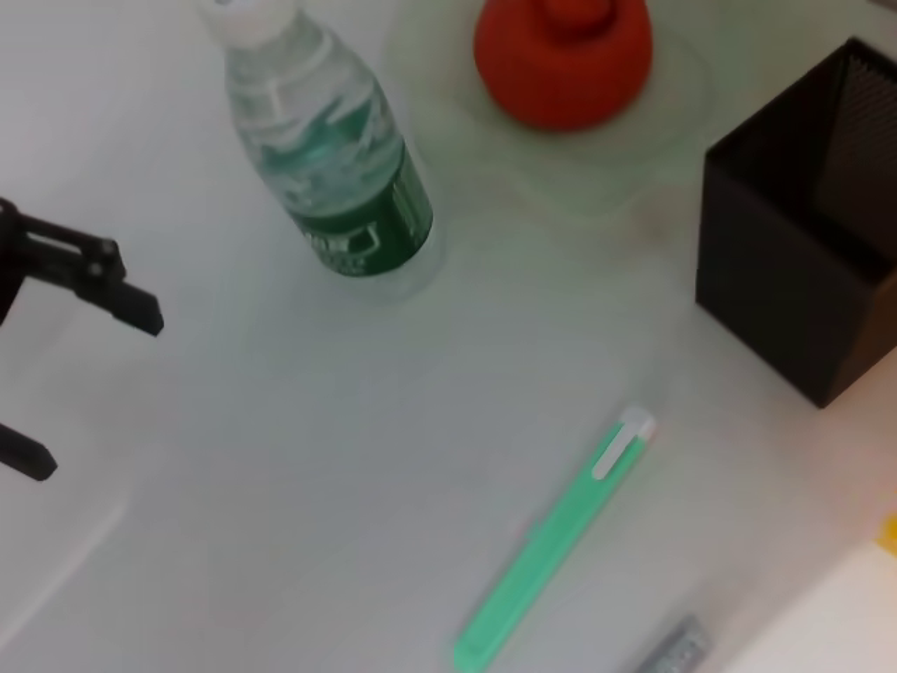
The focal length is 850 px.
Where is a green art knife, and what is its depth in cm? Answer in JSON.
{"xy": [557, 539], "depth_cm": 34.4}
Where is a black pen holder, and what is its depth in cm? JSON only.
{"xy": [813, 281], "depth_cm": 28.4}
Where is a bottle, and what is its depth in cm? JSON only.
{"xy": [325, 160], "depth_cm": 31.6}
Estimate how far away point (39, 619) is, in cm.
37.7
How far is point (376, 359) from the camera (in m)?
0.398
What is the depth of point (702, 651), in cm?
31.7
